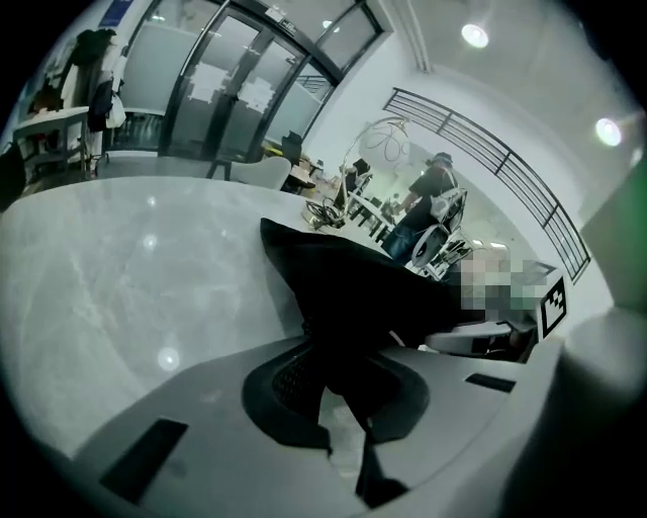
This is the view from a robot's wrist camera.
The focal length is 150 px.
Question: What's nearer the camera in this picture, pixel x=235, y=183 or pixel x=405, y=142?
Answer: pixel x=405, y=142

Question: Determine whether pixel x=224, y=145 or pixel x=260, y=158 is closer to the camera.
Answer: pixel x=224, y=145

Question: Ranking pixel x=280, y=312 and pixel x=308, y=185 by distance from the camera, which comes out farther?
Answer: pixel x=308, y=185

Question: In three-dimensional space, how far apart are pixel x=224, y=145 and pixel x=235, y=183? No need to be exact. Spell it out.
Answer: two hundred seventy-seven centimetres

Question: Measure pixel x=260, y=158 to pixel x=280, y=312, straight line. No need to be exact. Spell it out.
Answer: three hundred thirty-nine centimetres

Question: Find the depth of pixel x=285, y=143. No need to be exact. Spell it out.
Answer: one hundred ninety-nine centimetres

